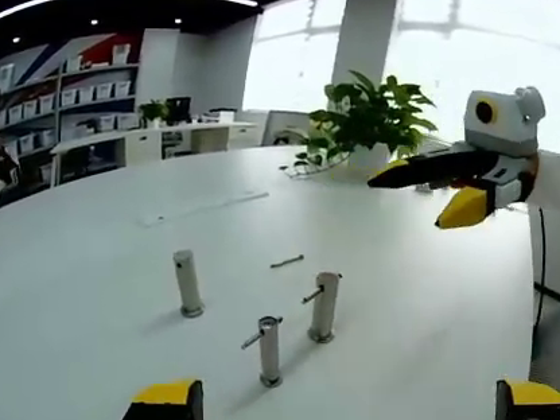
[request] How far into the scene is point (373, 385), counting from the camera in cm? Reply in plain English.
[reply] Relative to the camera, point (373, 385) sits at a depth of 19 cm.
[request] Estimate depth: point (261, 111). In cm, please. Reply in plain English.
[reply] Point (261, 111) is at a depth of 397 cm.
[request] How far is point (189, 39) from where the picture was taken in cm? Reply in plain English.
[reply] From the lens, point (189, 39) is about 475 cm away.
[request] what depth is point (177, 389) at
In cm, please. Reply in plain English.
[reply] The z-distance from the camera to point (177, 389) is 9 cm.
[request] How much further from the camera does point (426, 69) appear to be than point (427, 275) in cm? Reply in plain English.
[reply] From the camera, point (426, 69) is more distant than point (427, 275) by 183 cm.
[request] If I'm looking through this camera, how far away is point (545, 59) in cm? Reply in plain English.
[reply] Point (545, 59) sits 133 cm from the camera.
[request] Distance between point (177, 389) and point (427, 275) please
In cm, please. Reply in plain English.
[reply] Taking depth into account, point (177, 389) and point (427, 275) are 37 cm apart.
